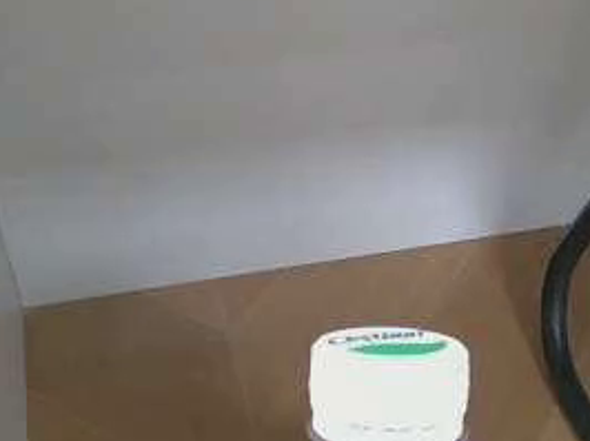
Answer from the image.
Can you tell how far the surface at 56,346 is from the camera?
The photo places the surface at 56,346 at a depth of 0.830 m.

How much farther from the viewer is the surface at 553,109 than the surface at 32,72?
The depth gap between the surface at 32,72 and the farther surface at 553,109 is 0.156 m.

0.5 m: is the surface at 25,25 farther than that from the camera? Yes or no?
Yes

